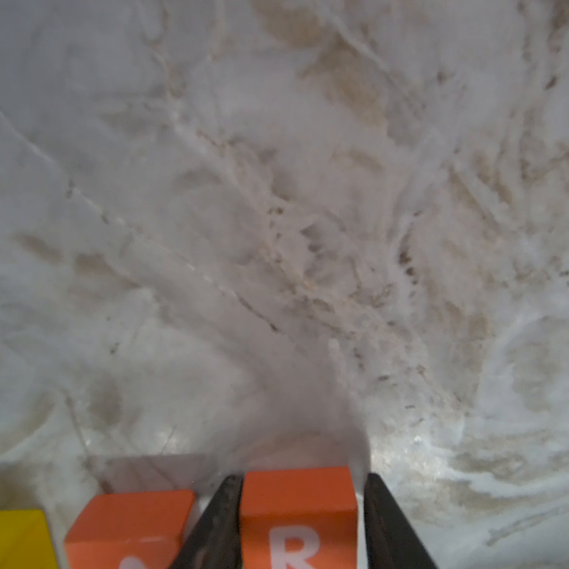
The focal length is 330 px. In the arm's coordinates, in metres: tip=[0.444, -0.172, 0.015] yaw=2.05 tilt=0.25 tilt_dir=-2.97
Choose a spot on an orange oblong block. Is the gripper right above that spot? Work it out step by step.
Orange oblong block: pixel (124, 539)
Where the gripper would land: (307, 492)
Offset right in the image ≈ -0.047 m
Offset up in the image ≈ -0.001 m
Image right, in the arm's axes = (cos(yaw), sin(yaw)) = (cos(2.05), sin(2.05)) = (-0.461, 0.887)
Image up, in the arm's axes = (-sin(yaw), cos(yaw)) = (-0.887, -0.461)
Move = offset right * image right + offset up * image up = -0.047 * (-0.461, 0.887) + (-0.001) * (-0.887, -0.461) = (0.023, -0.041) m
New position = tip + move = (0.444, -0.172) + (0.023, -0.041) = (0.467, -0.213) m
Length of the move = sqrt(0.023^2 + (-0.041)^2) = 0.047 m
Lined up (within 0.02 m)? 0.047 >= 0.02, so no
